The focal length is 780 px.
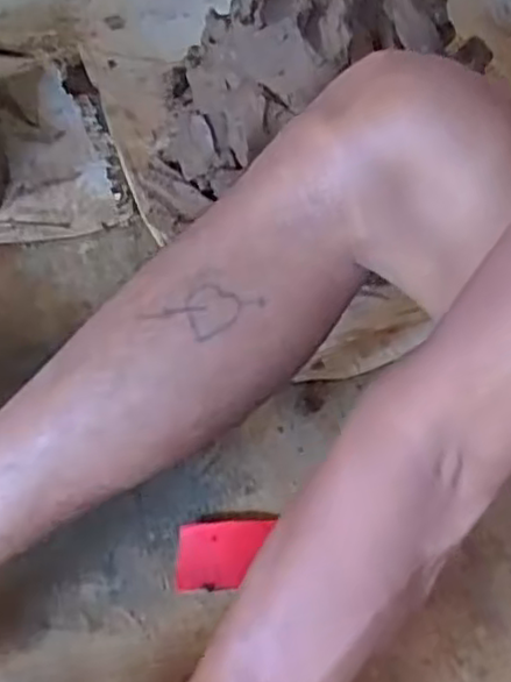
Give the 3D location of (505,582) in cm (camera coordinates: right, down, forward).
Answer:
(16.8, 16.0, 52.5)

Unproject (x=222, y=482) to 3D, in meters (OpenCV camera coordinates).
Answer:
(-0.023, 0.101, 0.575)

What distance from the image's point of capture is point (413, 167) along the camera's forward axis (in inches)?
15.46

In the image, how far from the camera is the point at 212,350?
0.41 metres

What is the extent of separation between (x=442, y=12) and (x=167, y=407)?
47.0 cm

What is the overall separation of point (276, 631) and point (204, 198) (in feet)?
1.40

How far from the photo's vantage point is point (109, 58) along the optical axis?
0.87 m

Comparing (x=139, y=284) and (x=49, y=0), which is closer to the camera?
(x=139, y=284)

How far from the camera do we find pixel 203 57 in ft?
2.23

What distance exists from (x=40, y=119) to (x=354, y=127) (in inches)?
20.14

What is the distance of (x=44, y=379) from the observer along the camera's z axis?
0.44 meters

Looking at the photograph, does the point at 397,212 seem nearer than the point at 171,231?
Yes

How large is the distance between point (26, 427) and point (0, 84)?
0.53 metres

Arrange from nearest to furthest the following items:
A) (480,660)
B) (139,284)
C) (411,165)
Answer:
1. (411,165)
2. (139,284)
3. (480,660)

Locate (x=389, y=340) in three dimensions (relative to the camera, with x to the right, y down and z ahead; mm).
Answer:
(111, -1, 637)

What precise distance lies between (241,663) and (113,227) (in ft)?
1.51

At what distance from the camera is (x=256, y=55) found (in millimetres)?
593

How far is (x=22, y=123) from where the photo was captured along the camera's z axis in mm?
806

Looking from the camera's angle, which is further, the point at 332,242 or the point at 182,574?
the point at 182,574

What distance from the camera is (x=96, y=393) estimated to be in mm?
417

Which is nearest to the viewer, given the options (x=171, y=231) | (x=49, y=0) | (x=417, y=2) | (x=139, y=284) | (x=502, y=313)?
(x=502, y=313)

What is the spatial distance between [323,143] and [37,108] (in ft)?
1.71

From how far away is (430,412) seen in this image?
1.110ft
